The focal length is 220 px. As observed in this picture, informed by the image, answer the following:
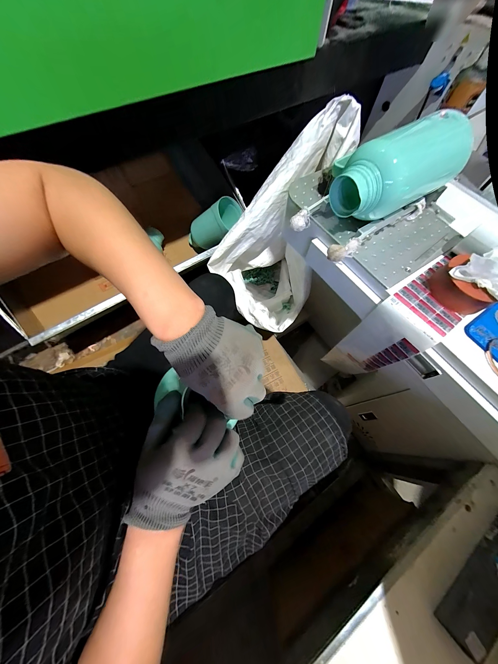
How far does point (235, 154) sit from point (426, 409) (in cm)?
99.3

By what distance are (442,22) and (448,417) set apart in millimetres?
1300

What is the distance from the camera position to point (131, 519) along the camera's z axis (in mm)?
239

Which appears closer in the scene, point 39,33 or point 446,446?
point 39,33

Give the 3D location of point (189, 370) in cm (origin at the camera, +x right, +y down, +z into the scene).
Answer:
(-5.9, 3.8, 22.2)

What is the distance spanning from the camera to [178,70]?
41.7cm

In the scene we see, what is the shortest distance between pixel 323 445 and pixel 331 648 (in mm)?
263

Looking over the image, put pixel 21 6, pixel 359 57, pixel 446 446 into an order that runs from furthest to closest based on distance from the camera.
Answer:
pixel 359 57 → pixel 446 446 → pixel 21 6

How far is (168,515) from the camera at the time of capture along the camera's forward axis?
23.9 centimetres

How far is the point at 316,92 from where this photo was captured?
2.268 ft

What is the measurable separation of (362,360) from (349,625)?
451 mm

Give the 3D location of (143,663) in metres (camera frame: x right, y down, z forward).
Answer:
(-0.107, 0.336, 0.228)

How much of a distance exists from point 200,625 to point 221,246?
112.5 centimetres

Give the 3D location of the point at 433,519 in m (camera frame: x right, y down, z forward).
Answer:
(0.317, 0.323, 0.385)

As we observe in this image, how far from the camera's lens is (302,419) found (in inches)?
15.34

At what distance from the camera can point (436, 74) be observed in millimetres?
867

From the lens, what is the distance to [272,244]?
3.477 feet

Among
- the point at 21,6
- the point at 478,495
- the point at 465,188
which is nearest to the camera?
the point at 21,6

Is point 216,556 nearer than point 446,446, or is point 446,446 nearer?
point 216,556

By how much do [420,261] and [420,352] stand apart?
0.185 meters

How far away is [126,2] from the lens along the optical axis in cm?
26.1

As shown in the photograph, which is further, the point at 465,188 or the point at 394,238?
the point at 465,188

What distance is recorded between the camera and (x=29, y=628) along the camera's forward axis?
151mm
